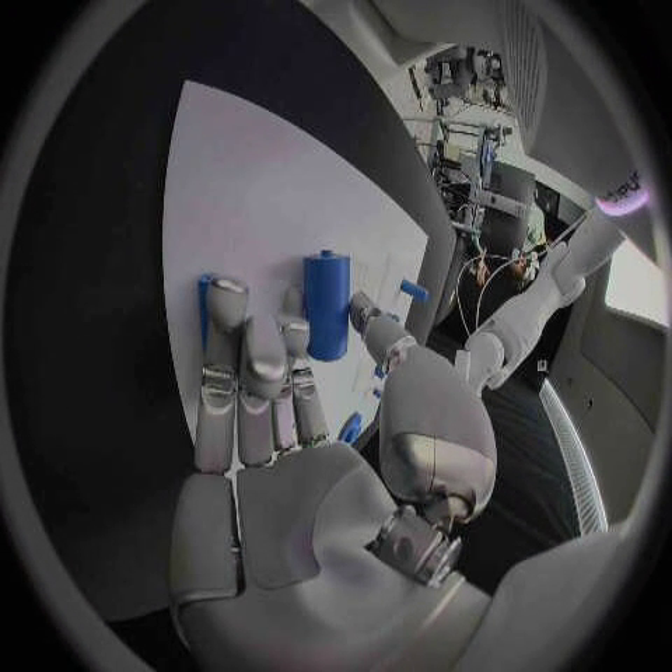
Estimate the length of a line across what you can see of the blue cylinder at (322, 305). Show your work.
Physical size: about 2.9 cm
Edge pixels: (305, 305), (347, 305)
Size in the image = 347 - 305 = 42 px
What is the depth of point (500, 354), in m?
0.29
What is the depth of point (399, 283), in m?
0.27
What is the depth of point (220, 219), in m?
0.08
